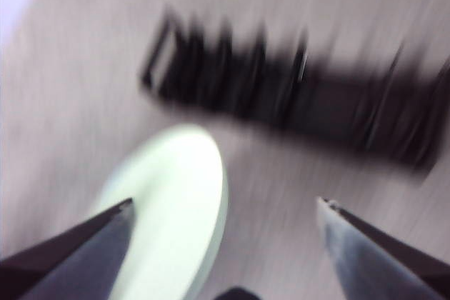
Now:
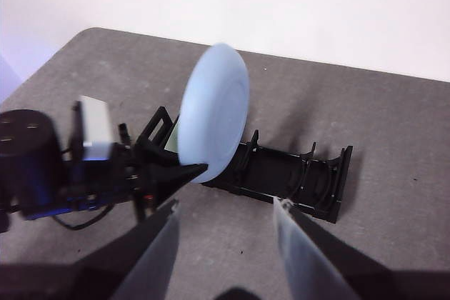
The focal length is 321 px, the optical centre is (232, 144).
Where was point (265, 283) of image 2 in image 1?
[317, 259]
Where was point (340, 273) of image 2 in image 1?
on the gripper
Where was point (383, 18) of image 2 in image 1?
out of view
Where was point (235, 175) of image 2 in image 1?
[273, 113]
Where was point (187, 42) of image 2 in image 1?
out of view
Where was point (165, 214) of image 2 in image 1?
on the gripper
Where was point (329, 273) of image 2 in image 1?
on the gripper
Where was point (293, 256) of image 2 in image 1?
on the gripper
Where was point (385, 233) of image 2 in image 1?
out of view
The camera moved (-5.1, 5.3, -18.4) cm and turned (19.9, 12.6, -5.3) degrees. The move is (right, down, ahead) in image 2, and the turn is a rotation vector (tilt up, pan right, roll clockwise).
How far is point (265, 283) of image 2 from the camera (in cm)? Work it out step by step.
In image 1: (317, 259)
Lens distortion: small
Without the rotation = (317, 259) rotated by (-19.9, -12.6, 5.3) degrees = (236, 409)
Shift in y = 409 - 283 = 126 px
Pixels from centre = 409 - 144 = 265 px
Depth = (focal length × move down - pixels from centre × move ahead) / shift = (321 × 5.3 - 265 × (-18.4)) / 126 = (1701.3 - (-4876)) / 126 = 6577.3 / 126 = 52.2 cm
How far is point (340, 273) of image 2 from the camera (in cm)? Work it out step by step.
In image 1: it moves with the camera, so can't triangulate
Estimated depth ≈ 7.9 cm
